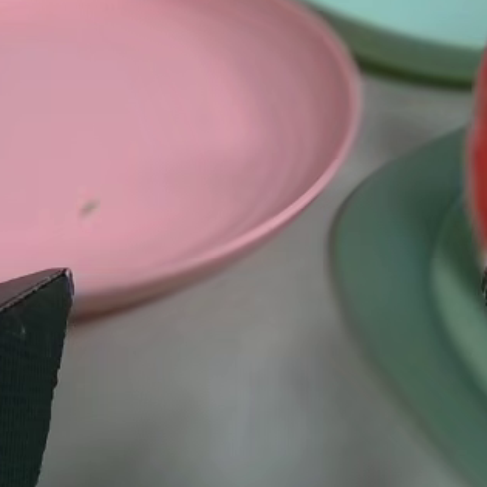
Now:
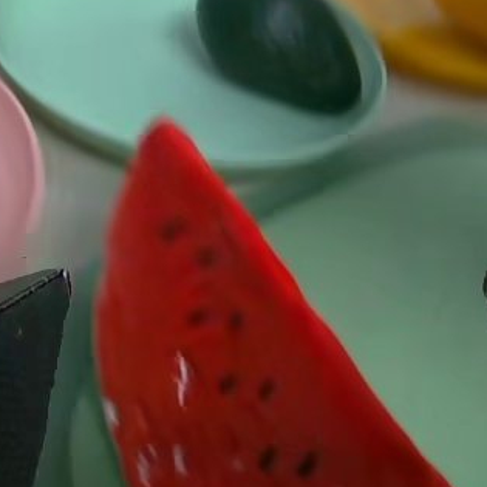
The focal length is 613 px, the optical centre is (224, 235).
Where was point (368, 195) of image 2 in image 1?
out of view
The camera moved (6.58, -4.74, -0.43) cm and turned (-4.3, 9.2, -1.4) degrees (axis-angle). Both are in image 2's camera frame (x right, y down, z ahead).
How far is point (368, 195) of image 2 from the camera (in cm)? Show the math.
In image 1: out of view, so can't triangulate
Estimated depth ≈ 26.6 cm
